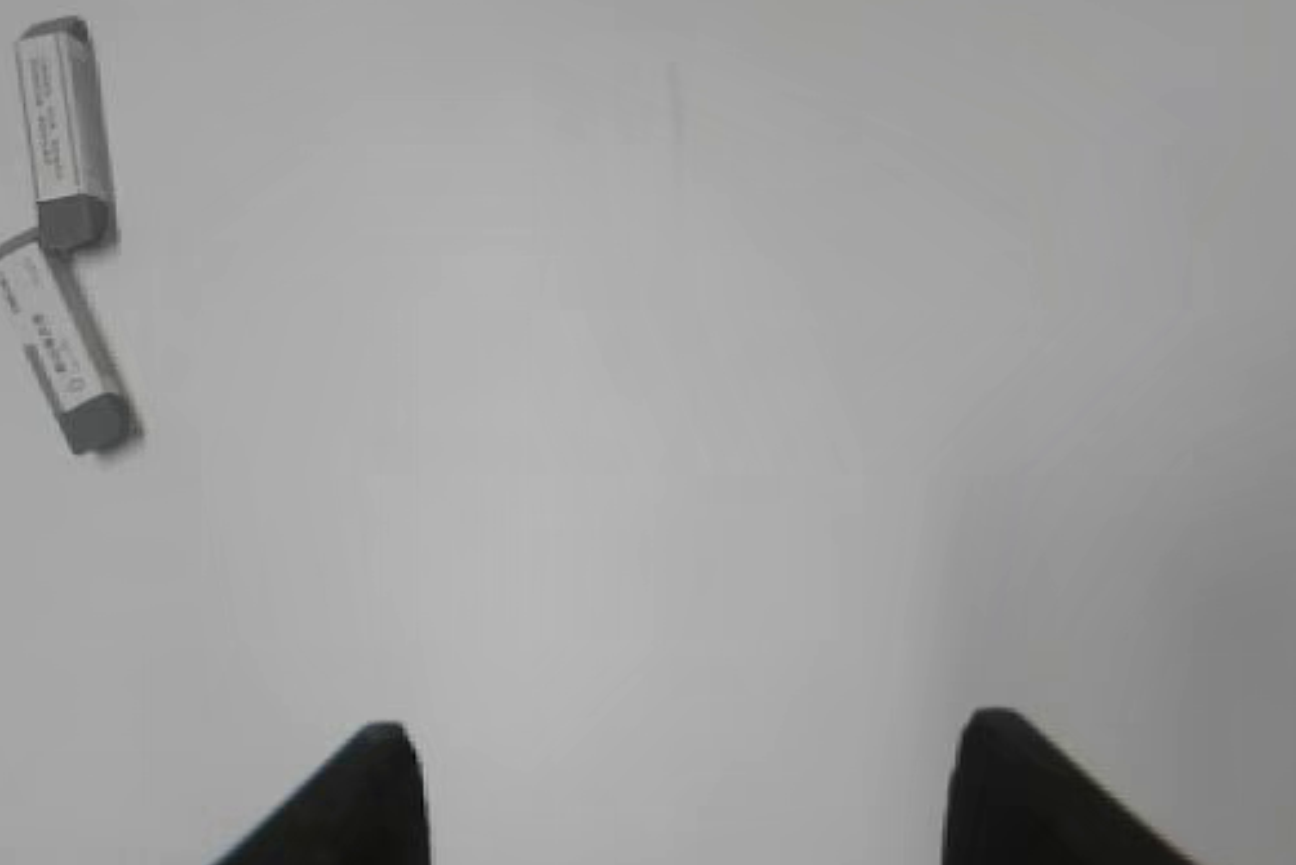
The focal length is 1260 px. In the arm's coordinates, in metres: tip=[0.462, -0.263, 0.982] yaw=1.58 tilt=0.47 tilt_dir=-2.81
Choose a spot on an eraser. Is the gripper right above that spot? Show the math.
Eraser: pixel (63, 347)
Where the gripper would land: (801, 670)
Error right in the image ≈ -0.188 m
Error up in the image ≈ 0.083 m
Image right, in the arm's axes = (cos(yaw), sin(yaw)) = (cos(1.58), sin(1.58)) = (-0.009, 1.000)
Image up, in the arm's axes = (-sin(yaw), cos(yaw)) = (-1.000, -0.009)
Move = error right × image right + error up × image up = -0.188 × (-0.009, 1.000) + 0.083 × (-1.000, -0.009) = (-0.081, -0.189) m
New position = tip + move = (0.462, -0.263) + (-0.081, -0.189) = (0.381, -0.452) m
Distance to move = √((-0.081)² + (-0.189)²) = 0.206 m
Lined up (within 0.02 m)? 0.206 ≥ 0.02, so no
